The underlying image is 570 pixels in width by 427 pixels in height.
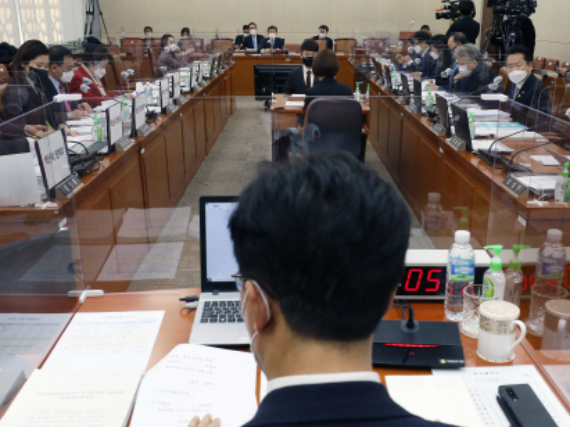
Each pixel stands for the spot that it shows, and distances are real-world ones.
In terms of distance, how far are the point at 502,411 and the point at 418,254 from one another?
56 centimetres

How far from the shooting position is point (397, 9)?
14064 millimetres

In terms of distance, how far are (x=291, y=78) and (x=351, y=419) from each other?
5847mm

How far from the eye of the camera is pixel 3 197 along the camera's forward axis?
77.4 inches

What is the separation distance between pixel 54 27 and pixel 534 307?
12.7 meters

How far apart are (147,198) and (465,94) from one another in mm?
2857

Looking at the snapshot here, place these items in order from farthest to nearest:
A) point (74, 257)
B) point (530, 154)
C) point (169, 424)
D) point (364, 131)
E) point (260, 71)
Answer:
point (260, 71) > point (364, 131) > point (530, 154) > point (74, 257) > point (169, 424)

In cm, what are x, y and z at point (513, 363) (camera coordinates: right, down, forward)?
(55, 36, 137)

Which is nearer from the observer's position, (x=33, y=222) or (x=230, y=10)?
(x=33, y=222)

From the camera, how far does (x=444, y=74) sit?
248 inches

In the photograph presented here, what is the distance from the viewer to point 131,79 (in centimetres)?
644

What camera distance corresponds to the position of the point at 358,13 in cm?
1415

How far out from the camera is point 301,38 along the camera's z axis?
46.8ft

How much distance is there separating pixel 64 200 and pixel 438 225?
2434mm

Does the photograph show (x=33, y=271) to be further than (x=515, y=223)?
No

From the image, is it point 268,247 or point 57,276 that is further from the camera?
point 57,276

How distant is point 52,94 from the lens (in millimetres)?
4587

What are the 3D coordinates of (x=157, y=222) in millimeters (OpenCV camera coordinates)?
(-809, 60, 3791)

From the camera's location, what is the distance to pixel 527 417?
1.15 m

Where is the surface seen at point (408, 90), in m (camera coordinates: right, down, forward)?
(1.15, -1.14, 5.47)

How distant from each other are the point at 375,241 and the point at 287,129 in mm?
2991

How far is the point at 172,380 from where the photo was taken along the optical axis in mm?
1307

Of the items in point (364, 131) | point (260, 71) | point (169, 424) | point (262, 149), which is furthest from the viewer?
point (260, 71)
